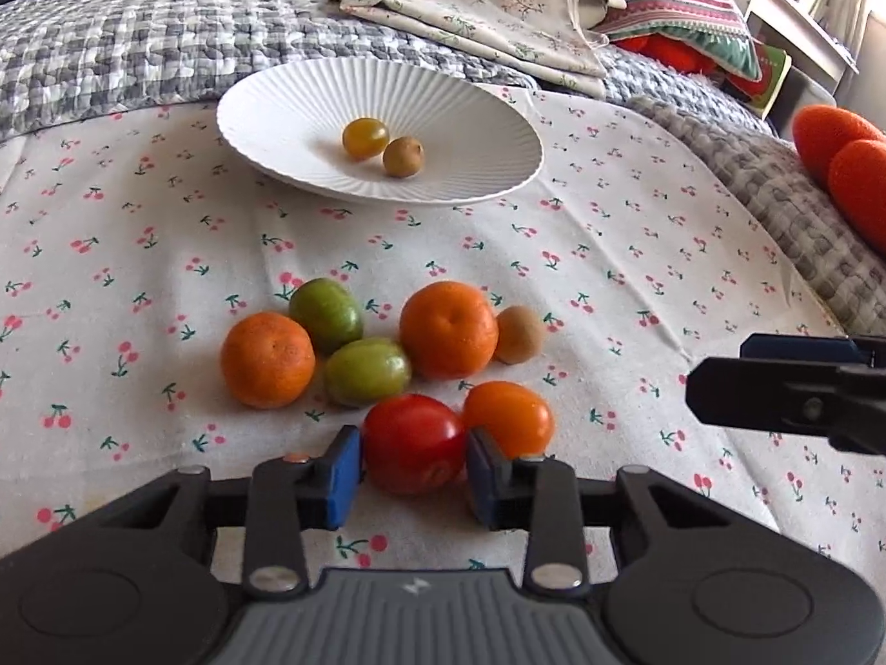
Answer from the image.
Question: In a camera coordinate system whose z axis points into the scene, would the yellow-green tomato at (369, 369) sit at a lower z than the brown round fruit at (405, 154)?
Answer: yes

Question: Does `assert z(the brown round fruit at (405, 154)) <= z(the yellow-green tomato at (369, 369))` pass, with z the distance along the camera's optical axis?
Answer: no

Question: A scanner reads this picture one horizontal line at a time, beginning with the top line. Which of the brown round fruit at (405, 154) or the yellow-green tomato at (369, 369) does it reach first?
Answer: the brown round fruit

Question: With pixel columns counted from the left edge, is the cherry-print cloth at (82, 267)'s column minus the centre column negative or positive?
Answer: negative

